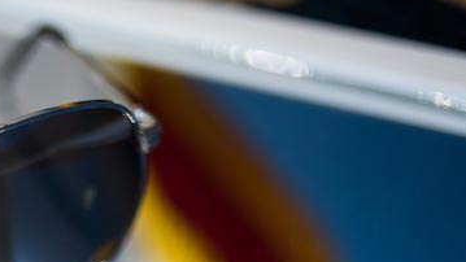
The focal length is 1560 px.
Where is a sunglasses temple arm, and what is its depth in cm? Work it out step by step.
Pixel: (83, 60)
Edges: (8, 53), (160, 126)
Size in the image = √((160 - 8)² + (126 - 53)²) = 169 px
True size ≈ 4.8 cm
Depth = focal length × true size / size in the image = 1560 × 4.8 / 169 = 44.3 cm
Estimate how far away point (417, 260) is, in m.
0.367
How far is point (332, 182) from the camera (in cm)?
39.8
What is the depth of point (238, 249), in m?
0.398
